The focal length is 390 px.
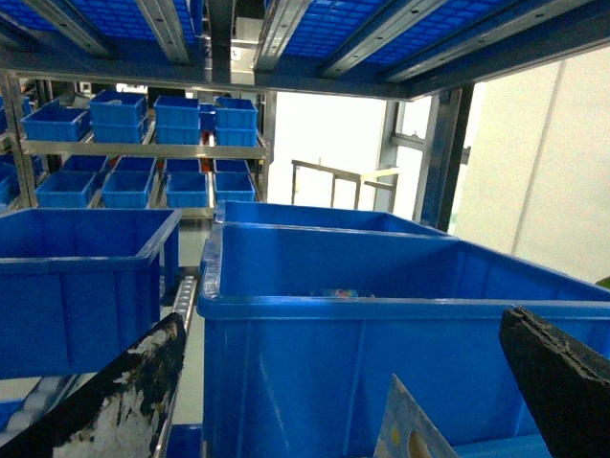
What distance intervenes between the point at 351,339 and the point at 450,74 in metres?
0.591

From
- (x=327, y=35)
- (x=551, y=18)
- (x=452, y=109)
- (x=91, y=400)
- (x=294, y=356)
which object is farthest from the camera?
(x=452, y=109)

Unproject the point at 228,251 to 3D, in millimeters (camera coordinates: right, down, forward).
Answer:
(-126, 37, 642)

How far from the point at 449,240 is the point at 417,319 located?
42.4 centimetres

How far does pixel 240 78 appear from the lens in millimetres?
776

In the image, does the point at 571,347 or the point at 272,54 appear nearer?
the point at 571,347

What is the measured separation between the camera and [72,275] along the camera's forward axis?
1.649 ft

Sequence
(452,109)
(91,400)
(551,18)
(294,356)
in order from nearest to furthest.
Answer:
1. (91,400)
2. (294,356)
3. (551,18)
4. (452,109)

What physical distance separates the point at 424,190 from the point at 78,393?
0.907 meters

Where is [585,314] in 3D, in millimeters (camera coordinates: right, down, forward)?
(290, 89, 389)

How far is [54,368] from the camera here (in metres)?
0.527

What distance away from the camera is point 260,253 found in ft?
2.146

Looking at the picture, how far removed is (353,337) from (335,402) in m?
0.067

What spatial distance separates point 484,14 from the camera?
1.688 feet

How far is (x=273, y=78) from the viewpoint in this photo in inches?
30.97

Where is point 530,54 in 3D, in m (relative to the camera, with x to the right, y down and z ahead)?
(0.318, -0.247, 0.540)

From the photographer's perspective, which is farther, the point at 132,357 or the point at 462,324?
the point at 462,324

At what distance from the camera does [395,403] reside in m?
0.266

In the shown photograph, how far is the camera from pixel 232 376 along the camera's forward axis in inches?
12.58

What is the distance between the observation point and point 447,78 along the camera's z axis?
725 millimetres

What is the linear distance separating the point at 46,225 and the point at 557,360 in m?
0.958

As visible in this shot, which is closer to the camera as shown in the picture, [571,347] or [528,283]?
[571,347]

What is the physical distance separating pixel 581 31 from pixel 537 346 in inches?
21.36
